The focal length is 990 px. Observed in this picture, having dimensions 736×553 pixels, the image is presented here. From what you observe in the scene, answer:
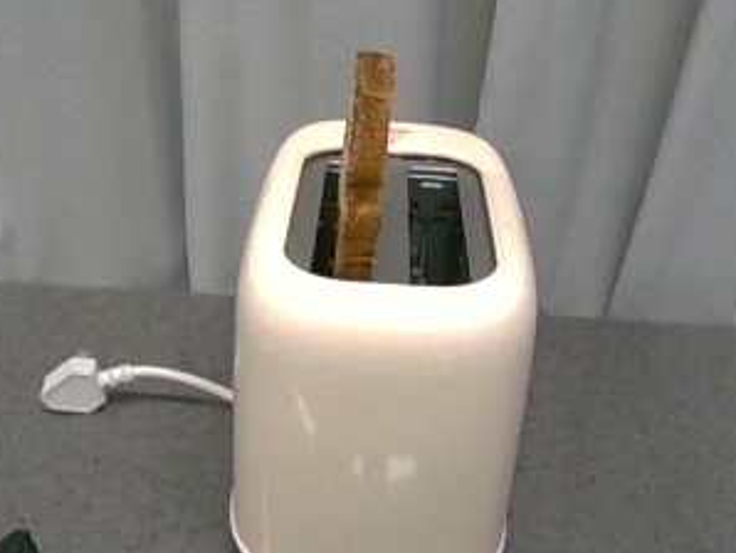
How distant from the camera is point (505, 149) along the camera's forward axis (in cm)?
65.0

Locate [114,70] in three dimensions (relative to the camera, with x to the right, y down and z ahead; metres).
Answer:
(-0.165, -0.132, 0.657)

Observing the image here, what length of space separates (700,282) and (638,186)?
0.083 meters

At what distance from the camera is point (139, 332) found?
0.666 m

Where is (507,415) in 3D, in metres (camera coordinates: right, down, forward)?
(0.059, 0.060, 0.418)

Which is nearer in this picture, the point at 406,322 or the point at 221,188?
the point at 406,322

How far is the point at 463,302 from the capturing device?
0.394 metres

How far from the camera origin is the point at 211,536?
1.609 feet

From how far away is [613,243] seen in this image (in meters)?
0.697

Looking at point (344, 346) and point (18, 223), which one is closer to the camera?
point (344, 346)

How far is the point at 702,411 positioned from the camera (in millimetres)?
622

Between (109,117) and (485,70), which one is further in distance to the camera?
(109,117)

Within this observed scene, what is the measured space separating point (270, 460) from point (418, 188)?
165 millimetres

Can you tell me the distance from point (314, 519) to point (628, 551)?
0.179m

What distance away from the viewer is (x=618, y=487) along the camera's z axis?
1.795 ft

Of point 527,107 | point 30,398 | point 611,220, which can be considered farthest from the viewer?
point 611,220

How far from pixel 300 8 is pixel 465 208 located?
0.219 meters

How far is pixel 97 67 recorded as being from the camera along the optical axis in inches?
25.83

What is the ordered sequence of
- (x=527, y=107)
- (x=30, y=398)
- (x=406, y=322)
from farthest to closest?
(x=527, y=107) > (x=30, y=398) > (x=406, y=322)

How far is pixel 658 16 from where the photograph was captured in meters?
0.630

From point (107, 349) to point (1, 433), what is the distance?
0.341 feet

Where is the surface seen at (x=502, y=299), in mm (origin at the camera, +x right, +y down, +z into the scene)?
(54, 10, 400)

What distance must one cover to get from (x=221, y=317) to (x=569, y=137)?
10.34 inches
